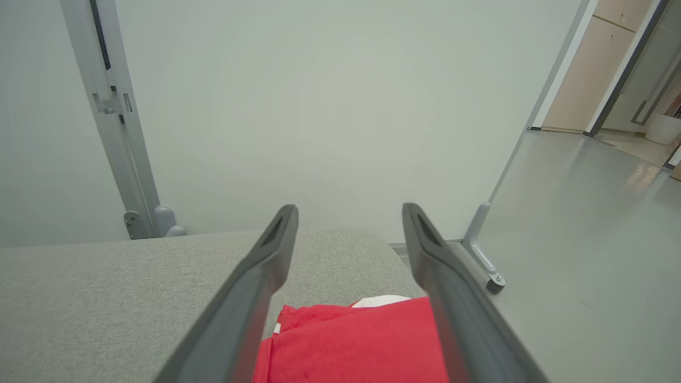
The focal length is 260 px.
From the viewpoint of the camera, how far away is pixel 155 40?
1.212 ft

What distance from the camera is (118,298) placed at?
10.63 inches

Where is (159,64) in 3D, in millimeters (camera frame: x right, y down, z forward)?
(-274, -193, 387)

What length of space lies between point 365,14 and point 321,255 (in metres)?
0.38

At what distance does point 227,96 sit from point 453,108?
17.25 inches

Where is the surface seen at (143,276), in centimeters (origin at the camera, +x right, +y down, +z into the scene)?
(-23.1, 10.2, 30.0)

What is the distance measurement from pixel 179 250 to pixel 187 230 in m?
0.23

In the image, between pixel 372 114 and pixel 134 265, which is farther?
pixel 372 114

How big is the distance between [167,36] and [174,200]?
0.30 metres

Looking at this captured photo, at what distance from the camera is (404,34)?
0.44 metres

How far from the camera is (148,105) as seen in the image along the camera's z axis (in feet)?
1.38

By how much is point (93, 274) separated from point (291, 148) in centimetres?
33.9

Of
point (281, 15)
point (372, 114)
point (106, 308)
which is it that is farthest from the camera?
point (372, 114)

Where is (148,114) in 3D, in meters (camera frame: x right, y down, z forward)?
(-0.321, -0.128, 0.428)

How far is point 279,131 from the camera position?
0.48m

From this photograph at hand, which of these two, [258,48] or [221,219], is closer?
[258,48]

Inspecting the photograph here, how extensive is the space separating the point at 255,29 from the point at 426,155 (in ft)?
1.33

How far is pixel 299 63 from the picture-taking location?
0.42 m

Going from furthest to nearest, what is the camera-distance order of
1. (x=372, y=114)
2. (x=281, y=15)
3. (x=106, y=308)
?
(x=372, y=114), (x=281, y=15), (x=106, y=308)

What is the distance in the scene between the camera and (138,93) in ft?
1.34

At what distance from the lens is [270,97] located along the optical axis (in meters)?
0.45

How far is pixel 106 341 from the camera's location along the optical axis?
0.23 metres

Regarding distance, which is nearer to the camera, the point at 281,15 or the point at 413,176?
the point at 281,15
